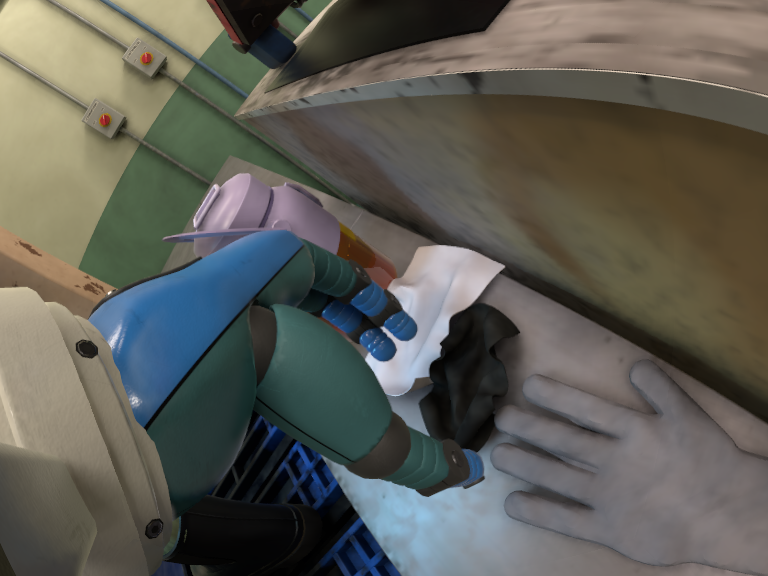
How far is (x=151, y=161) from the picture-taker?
1.336 metres

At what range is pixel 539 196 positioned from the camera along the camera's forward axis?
15.4cm

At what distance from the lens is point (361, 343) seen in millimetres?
198

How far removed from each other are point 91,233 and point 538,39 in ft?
5.998

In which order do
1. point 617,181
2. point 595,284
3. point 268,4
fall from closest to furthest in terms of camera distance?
point 617,181, point 595,284, point 268,4

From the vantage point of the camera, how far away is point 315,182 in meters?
1.796

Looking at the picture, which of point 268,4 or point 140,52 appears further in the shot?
point 140,52

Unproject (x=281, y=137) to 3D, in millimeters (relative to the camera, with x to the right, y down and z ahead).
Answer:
(-126, -184, 417)

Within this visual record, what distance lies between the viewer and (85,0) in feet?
2.791

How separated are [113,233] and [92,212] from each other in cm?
14.3

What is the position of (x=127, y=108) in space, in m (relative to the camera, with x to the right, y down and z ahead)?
(-1.093, -0.765, 1.184)

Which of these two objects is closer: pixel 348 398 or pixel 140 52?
pixel 348 398

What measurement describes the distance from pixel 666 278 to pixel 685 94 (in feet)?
0.352

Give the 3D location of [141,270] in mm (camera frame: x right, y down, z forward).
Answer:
(-1141, -82, 1485)

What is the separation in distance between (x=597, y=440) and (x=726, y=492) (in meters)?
0.090

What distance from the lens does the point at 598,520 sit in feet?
0.526

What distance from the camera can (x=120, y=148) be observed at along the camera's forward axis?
4.057 feet

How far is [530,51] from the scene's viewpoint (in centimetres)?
8.2

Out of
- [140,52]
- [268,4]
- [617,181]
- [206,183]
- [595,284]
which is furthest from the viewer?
[206,183]

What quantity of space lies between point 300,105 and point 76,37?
1681 mm

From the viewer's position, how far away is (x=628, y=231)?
12.3 cm

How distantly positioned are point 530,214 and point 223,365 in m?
0.167

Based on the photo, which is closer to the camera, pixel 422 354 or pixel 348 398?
pixel 348 398
